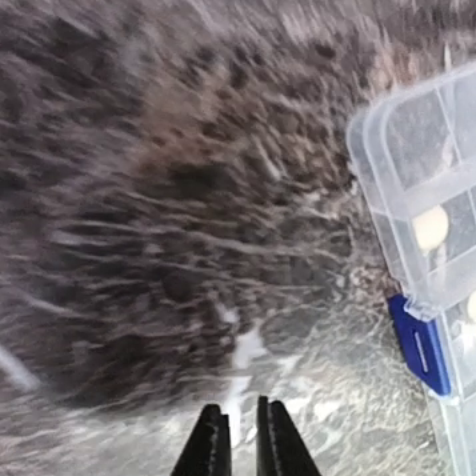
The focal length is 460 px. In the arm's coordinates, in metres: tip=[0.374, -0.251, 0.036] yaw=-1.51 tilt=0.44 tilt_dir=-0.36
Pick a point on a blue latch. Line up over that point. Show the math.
Blue latch: pixel (419, 336)
Spot straight below the gripper: (230, 384)
Offset right in the image ≈ 0.046 m
Offset up in the image ≈ 0.012 m
Image right, in the arm's axes = (cos(yaw), sin(yaw)) = (cos(-1.51), sin(-1.51)) = (0.061, -0.998)
Image up, in the arm's axes = (-sin(yaw), cos(yaw)) = (0.998, 0.061)
Move = offset right × image right + offset up × image up = 0.046 × (0.061, -0.998) + 0.012 × (0.998, 0.061) = (0.015, -0.045) m
Goal = tip + move = (0.374, -0.251) + (0.015, -0.045) = (0.389, -0.296) m
Distance to move = √(0.015² + (-0.045)²) = 0.047 m
Lined up already (within 0.02 m)? 0.047 ≥ 0.02, so no
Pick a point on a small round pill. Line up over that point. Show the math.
Small round pill: pixel (430, 226)
Spot straight below the gripper: (230, 384)
Offset right in the image ≈ 0.055 m
Offset up in the image ≈ 0.039 m
Image right, in the arm's axes = (cos(yaw), sin(yaw)) = (cos(-1.51), sin(-1.51)) = (0.061, -0.998)
Image up, in the arm's axes = (-sin(yaw), cos(yaw)) = (0.998, 0.061)
Move = offset right × image right + offset up × image up = 0.055 × (0.061, -0.998) + 0.039 × (0.998, 0.061) = (0.042, -0.053) m
Goal = tip + move = (0.374, -0.251) + (0.042, -0.053) = (0.416, -0.304) m
Distance to move = √(0.042² + (-0.053)²) = 0.068 m
Lined up already (within 0.02 m)? 0.068 ≥ 0.02, so no
